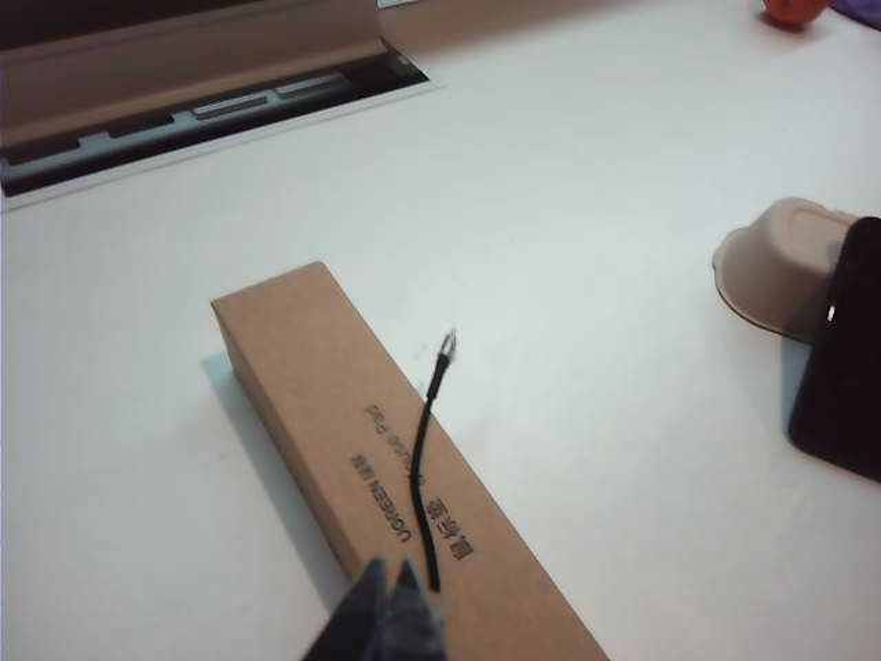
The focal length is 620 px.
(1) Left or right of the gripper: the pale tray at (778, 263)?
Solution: right
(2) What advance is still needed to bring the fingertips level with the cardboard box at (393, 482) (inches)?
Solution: 6.0 in
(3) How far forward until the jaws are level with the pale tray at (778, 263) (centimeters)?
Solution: 35.0 cm
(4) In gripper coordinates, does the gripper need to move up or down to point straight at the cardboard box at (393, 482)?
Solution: down
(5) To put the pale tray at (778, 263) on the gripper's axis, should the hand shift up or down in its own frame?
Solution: down
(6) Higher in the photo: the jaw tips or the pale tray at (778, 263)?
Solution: the pale tray at (778, 263)
